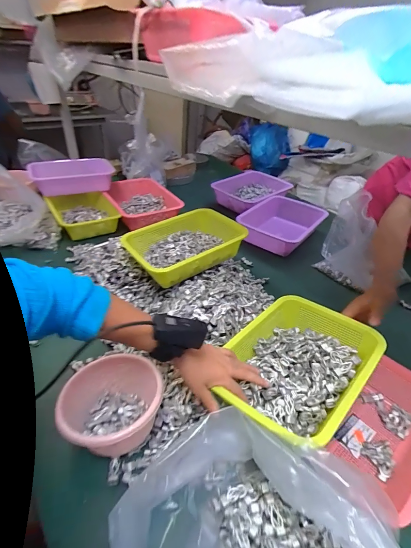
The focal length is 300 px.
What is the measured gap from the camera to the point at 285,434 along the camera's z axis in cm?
35.5

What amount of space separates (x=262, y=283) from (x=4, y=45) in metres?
2.163

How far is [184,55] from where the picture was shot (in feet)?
1.678

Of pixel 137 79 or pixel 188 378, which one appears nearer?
pixel 188 378

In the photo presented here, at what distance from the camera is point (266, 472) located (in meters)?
0.367

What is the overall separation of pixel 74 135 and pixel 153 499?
2.163m

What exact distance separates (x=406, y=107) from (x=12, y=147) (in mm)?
1639

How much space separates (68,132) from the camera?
74.65 inches

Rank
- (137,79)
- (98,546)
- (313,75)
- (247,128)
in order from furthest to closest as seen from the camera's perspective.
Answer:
(247,128) → (137,79) → (98,546) → (313,75)

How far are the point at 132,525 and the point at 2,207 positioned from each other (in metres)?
0.901

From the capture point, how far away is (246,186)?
1216 millimetres

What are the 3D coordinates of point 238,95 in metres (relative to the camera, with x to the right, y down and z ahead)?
(0.050, -0.273, 0.458)

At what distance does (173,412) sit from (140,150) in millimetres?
969

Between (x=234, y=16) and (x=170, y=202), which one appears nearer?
(x=234, y=16)

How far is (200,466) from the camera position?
407 millimetres

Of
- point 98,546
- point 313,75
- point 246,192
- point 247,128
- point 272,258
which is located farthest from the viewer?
point 247,128

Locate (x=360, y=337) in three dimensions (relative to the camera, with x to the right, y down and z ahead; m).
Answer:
(0.266, 0.108, 0.515)

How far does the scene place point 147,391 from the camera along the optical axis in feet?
1.790

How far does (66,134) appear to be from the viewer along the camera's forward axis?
1.881m

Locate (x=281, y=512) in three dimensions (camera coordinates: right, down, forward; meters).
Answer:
(0.096, 0.302, 0.379)

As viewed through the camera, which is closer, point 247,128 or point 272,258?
point 272,258

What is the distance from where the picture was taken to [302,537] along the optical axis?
354 millimetres

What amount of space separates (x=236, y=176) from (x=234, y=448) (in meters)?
1.049
